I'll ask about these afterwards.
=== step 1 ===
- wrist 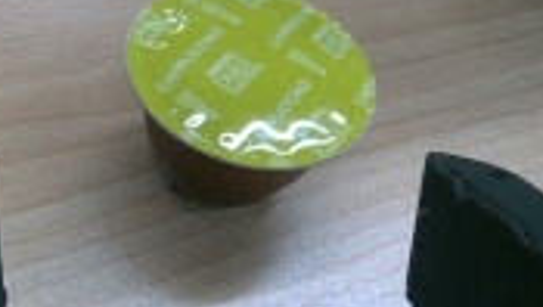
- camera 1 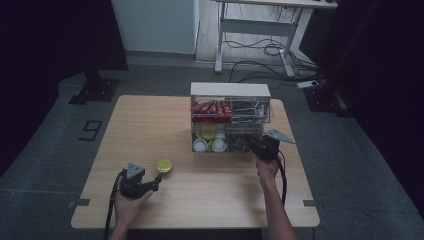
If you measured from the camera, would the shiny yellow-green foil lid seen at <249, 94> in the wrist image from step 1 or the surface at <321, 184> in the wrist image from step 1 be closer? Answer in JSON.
{"answer": "shiny yellow-green foil lid seen at <249, 94> in the wrist image from step 1"}
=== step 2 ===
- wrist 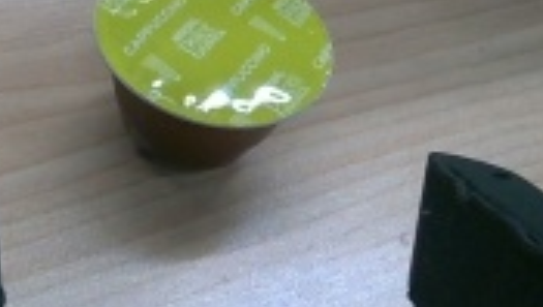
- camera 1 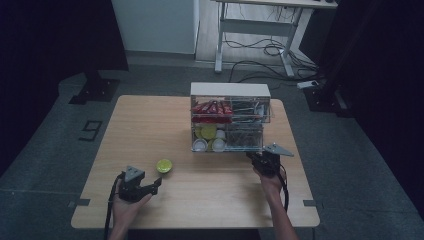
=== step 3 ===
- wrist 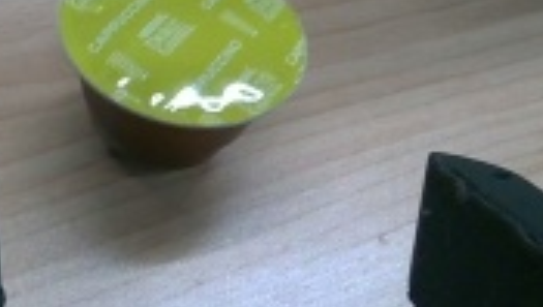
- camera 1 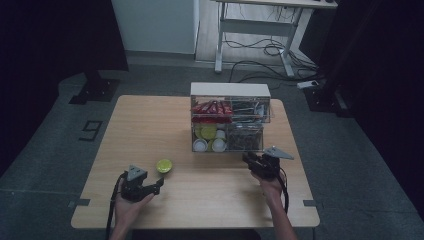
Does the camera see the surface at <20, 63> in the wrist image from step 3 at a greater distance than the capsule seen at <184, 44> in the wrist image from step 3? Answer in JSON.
{"answer": true}
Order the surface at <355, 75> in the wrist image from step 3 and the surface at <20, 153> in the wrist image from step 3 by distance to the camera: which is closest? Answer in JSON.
{"answer": "surface at <20, 153> in the wrist image from step 3"}
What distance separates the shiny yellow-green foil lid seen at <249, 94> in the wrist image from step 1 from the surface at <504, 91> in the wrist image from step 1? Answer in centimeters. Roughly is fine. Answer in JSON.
{"answer_cm": 11}
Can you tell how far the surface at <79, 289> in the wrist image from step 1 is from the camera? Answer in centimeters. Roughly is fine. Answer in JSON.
{"answer_cm": 14}
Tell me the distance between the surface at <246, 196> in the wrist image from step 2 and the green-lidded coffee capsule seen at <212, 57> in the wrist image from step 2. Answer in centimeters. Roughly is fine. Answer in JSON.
{"answer_cm": 4}
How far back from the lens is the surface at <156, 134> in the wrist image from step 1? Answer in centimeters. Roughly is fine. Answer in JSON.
{"answer_cm": 14}
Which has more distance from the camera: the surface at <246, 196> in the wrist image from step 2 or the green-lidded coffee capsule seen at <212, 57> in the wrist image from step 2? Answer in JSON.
{"answer": "surface at <246, 196> in the wrist image from step 2"}
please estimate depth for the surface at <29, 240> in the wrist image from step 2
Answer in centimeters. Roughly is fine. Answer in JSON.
{"answer_cm": 15}
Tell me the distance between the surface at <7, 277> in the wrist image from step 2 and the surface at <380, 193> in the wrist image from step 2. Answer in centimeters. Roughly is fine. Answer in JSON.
{"answer_cm": 10}
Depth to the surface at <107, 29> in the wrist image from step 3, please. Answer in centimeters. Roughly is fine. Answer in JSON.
{"answer_cm": 14}
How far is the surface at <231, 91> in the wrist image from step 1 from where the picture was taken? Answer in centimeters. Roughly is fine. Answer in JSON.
{"answer_cm": 14}
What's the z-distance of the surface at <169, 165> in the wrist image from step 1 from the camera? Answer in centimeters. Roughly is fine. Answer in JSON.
{"answer_cm": 15}
